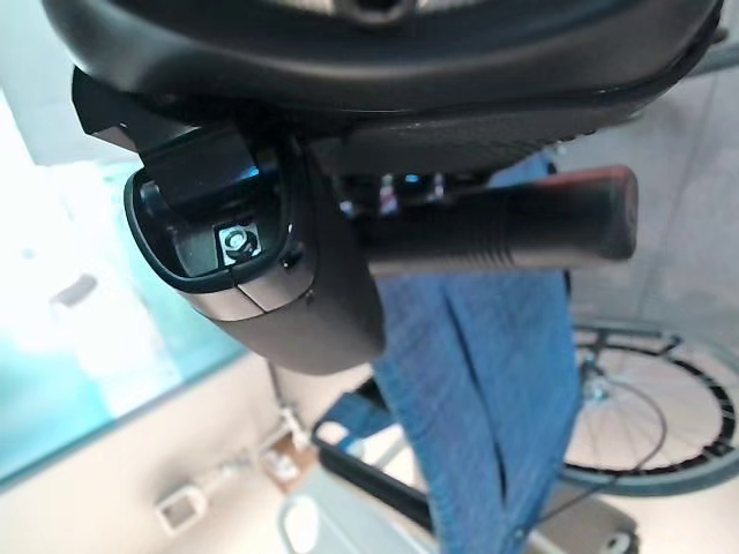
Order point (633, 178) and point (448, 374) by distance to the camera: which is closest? point (633, 178)
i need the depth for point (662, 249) around 736 millimetres
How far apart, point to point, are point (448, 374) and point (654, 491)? around 420 millimetres
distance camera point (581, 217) around 96 millimetres
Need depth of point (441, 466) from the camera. around 289 millimetres
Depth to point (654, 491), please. around 474 millimetres
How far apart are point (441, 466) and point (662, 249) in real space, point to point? around 753 millimetres
